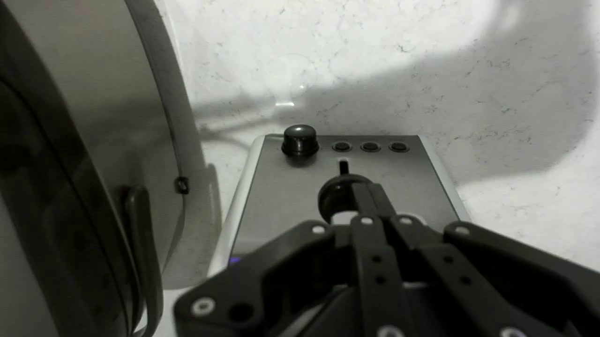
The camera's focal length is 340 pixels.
quick one: does the round black lever knob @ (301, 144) move right or left to get to the button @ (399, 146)? right
With fingers that open to 0.013 m, is the round black lever knob narrow enough for the gripper to close around it? (yes/no) no
